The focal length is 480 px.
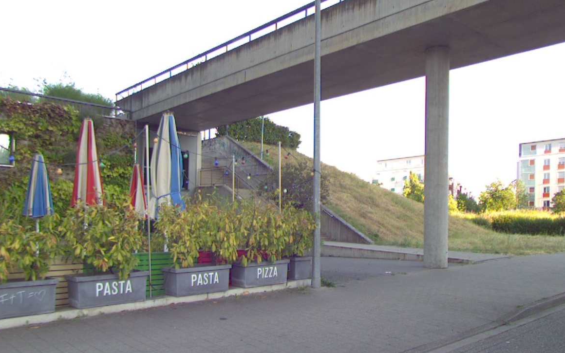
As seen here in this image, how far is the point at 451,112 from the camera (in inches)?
504

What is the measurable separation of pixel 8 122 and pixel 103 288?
14.6m

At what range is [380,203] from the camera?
27782 millimetres

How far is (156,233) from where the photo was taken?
282 inches

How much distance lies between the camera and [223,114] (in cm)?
2104

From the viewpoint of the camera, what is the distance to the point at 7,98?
1816 centimetres

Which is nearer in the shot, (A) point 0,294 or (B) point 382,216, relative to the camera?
(A) point 0,294

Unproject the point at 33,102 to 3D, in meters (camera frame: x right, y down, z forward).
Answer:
(-11.50, -3.27, 22.31)

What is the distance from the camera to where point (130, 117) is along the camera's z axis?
72.5ft

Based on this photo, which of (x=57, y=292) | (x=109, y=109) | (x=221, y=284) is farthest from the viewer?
(x=109, y=109)

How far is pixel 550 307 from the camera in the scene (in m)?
7.73

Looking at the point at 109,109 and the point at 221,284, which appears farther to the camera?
the point at 109,109

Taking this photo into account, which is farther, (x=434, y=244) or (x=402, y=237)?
(x=402, y=237)

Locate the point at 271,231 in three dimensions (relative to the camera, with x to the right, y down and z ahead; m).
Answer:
(-0.20, 0.90, 8.19)

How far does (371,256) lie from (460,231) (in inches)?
513

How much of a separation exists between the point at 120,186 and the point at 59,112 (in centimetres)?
379

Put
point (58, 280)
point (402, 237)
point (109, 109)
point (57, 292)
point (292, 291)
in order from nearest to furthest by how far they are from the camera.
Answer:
1. point (58, 280)
2. point (57, 292)
3. point (292, 291)
4. point (402, 237)
5. point (109, 109)

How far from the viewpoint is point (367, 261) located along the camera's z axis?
1382 cm

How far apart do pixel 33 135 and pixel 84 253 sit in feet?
47.7

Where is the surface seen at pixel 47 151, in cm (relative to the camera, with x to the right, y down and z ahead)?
(-923, -93, 1887)

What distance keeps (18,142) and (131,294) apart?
14451 millimetres

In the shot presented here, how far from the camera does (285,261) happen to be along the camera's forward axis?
859 centimetres

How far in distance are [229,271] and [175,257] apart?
149 cm
